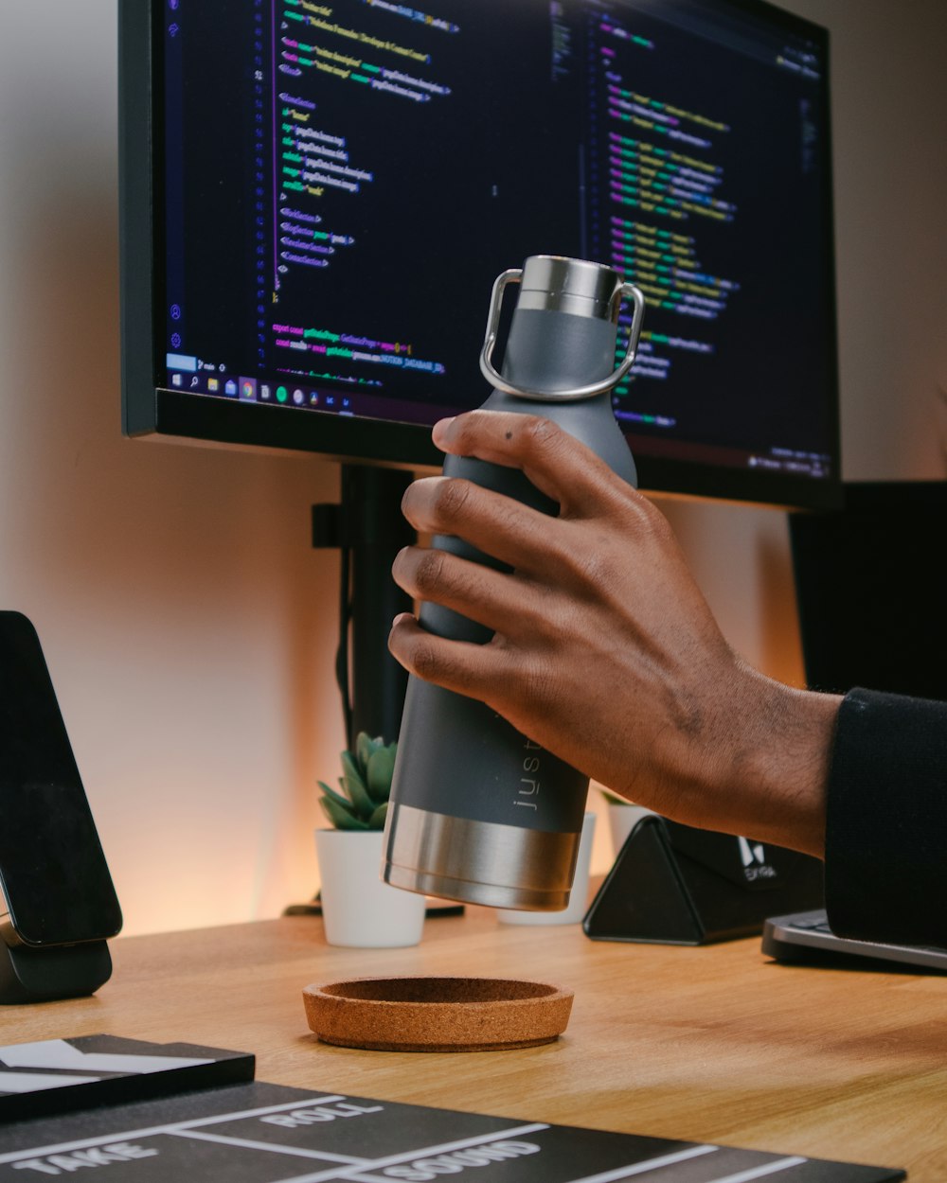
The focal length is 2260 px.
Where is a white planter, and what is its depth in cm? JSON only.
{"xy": [364, 894], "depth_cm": 119.8}
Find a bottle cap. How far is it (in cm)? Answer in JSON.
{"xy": [571, 287], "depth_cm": 86.8}
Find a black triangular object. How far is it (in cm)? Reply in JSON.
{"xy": [699, 888], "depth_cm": 123.5}
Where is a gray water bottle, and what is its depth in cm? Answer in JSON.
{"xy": [448, 737], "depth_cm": 86.2}
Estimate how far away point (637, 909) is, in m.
1.230
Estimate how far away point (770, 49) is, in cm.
162.1
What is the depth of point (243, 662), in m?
1.372
